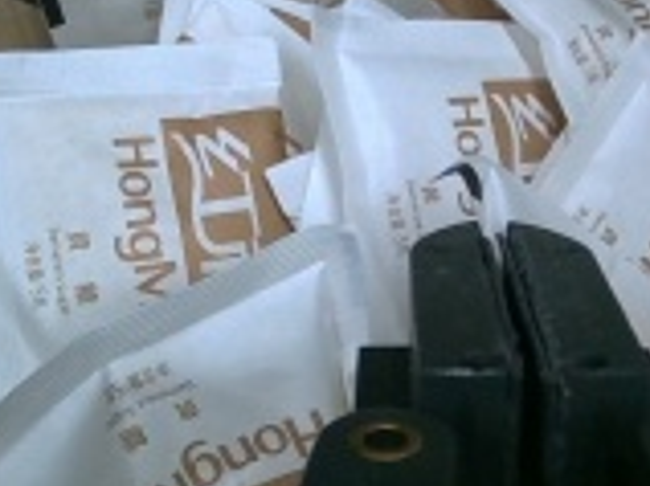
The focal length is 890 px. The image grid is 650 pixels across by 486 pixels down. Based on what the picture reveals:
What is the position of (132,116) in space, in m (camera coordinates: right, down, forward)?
(-0.029, -0.019, 0.138)

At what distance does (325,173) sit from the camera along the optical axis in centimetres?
13.6

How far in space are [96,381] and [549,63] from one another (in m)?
0.087

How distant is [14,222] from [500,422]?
82 millimetres

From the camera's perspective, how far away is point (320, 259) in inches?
4.45

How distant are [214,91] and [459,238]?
4.8 centimetres

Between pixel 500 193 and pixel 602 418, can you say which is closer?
pixel 602 418

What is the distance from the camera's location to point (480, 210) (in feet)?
0.443

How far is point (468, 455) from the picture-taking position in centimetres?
7.9

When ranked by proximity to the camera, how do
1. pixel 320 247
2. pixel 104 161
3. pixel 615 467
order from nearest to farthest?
pixel 615 467, pixel 320 247, pixel 104 161

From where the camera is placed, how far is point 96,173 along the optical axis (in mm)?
134

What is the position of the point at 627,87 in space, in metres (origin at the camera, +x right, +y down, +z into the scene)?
(0.048, -0.024, 0.135)

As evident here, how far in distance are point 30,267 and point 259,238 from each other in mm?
32

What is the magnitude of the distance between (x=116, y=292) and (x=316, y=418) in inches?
1.39

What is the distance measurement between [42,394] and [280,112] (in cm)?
5.8

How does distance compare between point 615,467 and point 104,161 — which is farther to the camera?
point 104,161

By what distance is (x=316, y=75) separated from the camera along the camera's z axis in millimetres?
135

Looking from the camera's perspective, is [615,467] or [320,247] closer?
[615,467]

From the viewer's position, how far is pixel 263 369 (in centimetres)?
11.5

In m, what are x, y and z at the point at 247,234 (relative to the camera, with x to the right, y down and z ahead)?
(-0.011, -0.001, 0.135)

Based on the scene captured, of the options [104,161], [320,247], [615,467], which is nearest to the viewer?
[615,467]

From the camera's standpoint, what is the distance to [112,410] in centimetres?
11.3

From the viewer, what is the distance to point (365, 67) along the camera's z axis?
0.138 m
